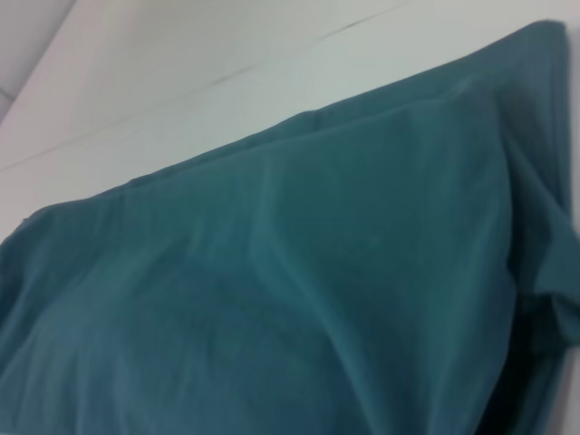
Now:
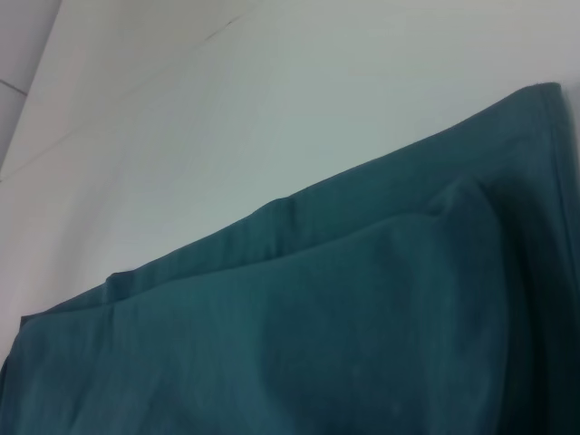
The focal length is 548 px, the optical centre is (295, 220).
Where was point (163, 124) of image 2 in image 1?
[156, 156]
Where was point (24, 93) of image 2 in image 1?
[12, 97]
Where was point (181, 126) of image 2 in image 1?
[175, 161]
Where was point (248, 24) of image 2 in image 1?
[262, 72]
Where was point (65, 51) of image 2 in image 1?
[66, 62]
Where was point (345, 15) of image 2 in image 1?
[365, 84]
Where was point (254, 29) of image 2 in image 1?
[267, 79]
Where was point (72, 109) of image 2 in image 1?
[63, 122]
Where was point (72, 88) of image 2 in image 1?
[66, 101]
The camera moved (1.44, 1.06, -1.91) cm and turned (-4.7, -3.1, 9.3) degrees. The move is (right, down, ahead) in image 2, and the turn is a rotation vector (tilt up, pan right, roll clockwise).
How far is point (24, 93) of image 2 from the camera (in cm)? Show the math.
Same point in image 1: (12, 97)
Lens distortion: small
Without the rotation = (12, 97) rotated by (4.7, 3.1, -9.3) degrees = (24, 98)
Disparity in y = 98 - 93 = 5 px, too small to triangulate
Estimated depth ≈ 99.8 cm
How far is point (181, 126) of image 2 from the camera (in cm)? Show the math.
Same point in image 1: (175, 161)
Lens distortion: small
Without the rotation = (175, 161) rotated by (4.7, 3.1, -9.3) degrees = (193, 134)
Disparity in x = 193 - 181 = 12 px
Pixels from centre = 193 - 295 = -102 px
Depth = (focal length · move right - pixels from centre · move ahead) / disparity = (548 · 1.44 - (-102) · (-1.91)) / 12 = (789.12 - 194.82) / 12 = 594.3 / 12 = 49.5 cm
